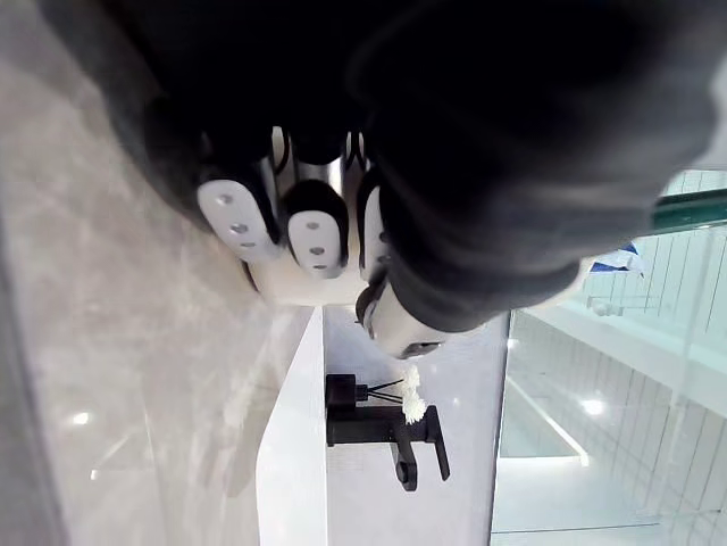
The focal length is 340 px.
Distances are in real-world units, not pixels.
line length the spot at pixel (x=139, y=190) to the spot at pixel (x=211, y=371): 57mm.
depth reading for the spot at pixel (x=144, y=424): 66mm.
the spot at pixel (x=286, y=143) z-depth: 96mm.
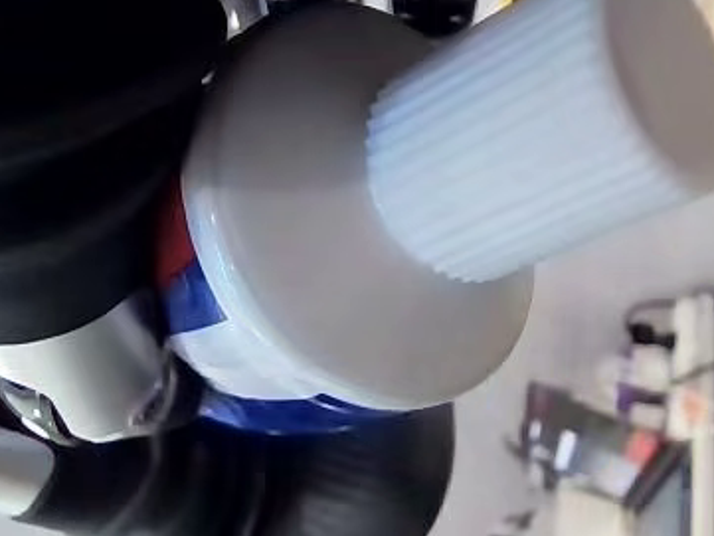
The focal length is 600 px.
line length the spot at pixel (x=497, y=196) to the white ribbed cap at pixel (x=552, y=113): 13mm.
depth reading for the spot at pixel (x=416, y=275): 86mm.
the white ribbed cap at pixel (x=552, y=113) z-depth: 66mm.
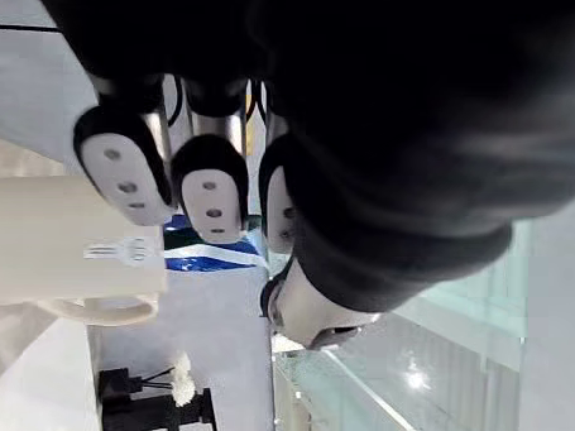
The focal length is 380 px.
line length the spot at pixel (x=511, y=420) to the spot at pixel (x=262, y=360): 756mm.
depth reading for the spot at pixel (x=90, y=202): 189mm.
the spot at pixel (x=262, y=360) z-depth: 695mm.
